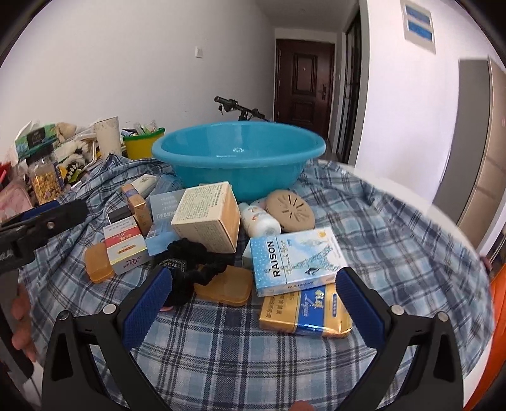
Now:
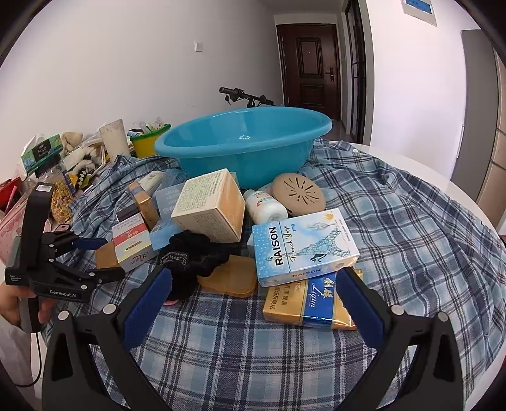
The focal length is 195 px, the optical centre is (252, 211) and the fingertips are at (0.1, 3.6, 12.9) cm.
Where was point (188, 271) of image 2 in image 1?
[187, 278]
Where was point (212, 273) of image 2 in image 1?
[210, 282]
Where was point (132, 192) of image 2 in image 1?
[126, 194]
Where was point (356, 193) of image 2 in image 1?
[344, 213]
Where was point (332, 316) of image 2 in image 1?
[323, 325]
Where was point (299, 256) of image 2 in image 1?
[295, 270]
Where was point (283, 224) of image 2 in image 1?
[279, 239]
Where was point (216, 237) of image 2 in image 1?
[212, 247]
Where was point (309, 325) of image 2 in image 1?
[301, 332]
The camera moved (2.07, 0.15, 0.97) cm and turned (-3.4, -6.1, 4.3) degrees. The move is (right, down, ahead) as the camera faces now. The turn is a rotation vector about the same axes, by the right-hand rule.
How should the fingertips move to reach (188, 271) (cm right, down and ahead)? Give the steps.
Same point in image 1: (187, 278)
Lens distortion: small
Corrected for the turn = (187, 278) rotated by (3.4, 6.1, -4.3) degrees = (215, 267)
Disparity in x = 215 − 188 = 27 px
Pixels from centre = 215 − 252 = -37 px
Depth = (focal length × move right − pixels from centre × move ahead) / disparity = (195 × 2.07 − (-37) × 0.97) / 27 = (403.65 − (-35.89)) / 27 = 439.54 / 27 = 16.3 cm
Right of the camera ≈ -5.7 cm
Down from the camera ≈ 5.4 cm
From the fingertips = (right, down, depth) − fingertips = (-5.7, 5.4, 16.3) − (0.1, 3.6, 12.9) = (-5.8, 1.8, 3.4) cm
Between the fingers? no
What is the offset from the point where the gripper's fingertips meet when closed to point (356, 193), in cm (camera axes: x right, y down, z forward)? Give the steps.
Same point in image 1: (344, 213)
Lens distortion: too large to triangulate
Estimated depth ≈ 26.1 cm
Right of the camera ≈ 15.7 cm
Down from the camera ≈ -2.7 cm
From the fingertips = (right, down, depth) − fingertips = (15.7, -2.7, 26.1) − (0.1, 3.6, 12.9) = (15.6, -6.3, 13.2) cm
Between the fingers? no
